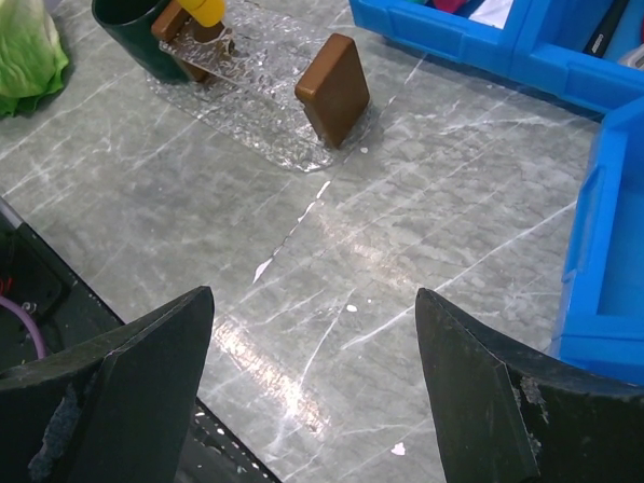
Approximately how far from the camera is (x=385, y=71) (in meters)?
0.404

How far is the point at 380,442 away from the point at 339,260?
5.58 inches

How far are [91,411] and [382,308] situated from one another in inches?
10.71

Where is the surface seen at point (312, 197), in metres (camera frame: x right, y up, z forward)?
(-0.009, 0.039, 0.380)

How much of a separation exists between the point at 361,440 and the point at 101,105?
0.460 meters

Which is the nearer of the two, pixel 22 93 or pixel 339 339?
pixel 339 339

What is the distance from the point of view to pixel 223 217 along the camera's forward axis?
0.399 metres

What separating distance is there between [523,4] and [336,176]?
189 mm

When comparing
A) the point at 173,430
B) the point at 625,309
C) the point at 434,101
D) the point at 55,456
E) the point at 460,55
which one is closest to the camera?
the point at 55,456

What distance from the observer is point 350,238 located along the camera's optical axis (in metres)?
0.358

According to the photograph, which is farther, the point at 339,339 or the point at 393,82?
the point at 393,82

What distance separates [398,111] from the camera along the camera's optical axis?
1.264 ft

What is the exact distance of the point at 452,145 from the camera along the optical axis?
14.17 inches

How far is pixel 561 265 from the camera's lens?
306 millimetres

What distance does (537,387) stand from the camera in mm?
64

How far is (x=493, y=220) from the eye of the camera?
0.330 meters

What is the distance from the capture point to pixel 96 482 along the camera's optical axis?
0.255 feet

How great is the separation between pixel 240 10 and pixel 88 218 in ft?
0.848

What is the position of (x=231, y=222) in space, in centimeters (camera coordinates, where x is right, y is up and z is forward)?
(-8.4, 1.7, 39.5)

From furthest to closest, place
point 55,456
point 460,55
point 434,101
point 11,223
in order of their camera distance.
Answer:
1. point 11,223
2. point 434,101
3. point 460,55
4. point 55,456

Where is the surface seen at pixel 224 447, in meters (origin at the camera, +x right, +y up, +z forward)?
(-0.076, -0.161, 0.328)

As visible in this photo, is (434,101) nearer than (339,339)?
No

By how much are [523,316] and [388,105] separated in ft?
0.712
